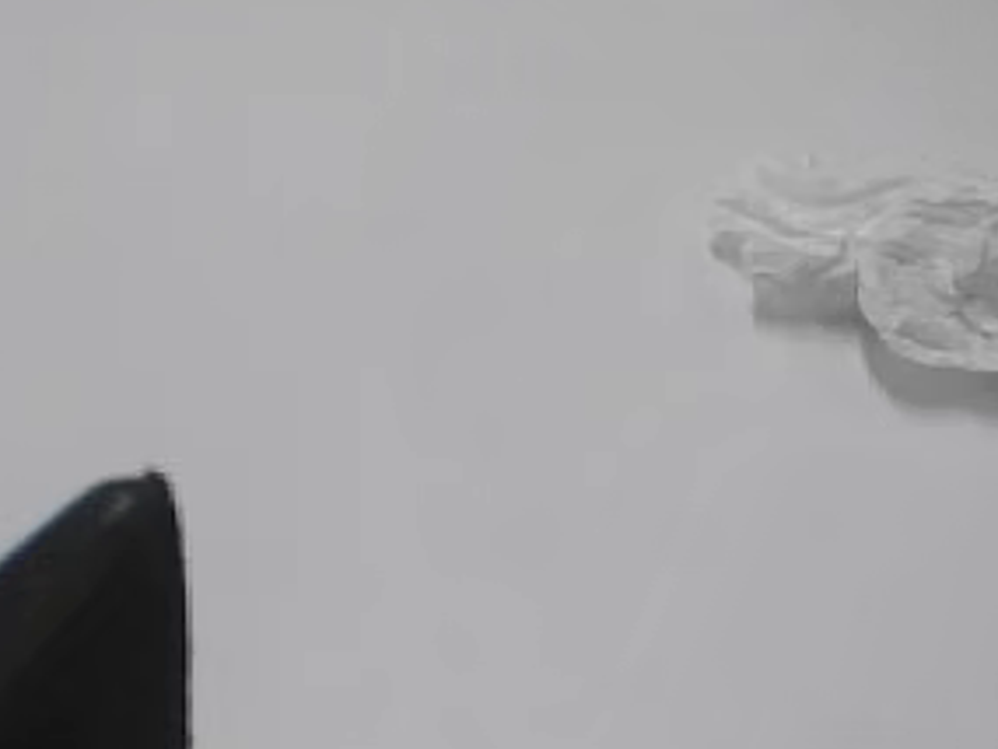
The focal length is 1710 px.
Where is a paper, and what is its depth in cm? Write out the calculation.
Position in the image: (978, 274)
Endpoints: (948, 364), (970, 176)
Span in the image = sqrt((970 - 948)^2 + (364 - 176)^2) = 189 px
Physical span ≈ 4.8 cm
Depth = focal length * physical span / span in the image = 1710 * 4.8 / 189 = 43.4 cm
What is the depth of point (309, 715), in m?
0.367
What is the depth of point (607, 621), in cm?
38.0
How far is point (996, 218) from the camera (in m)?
0.427
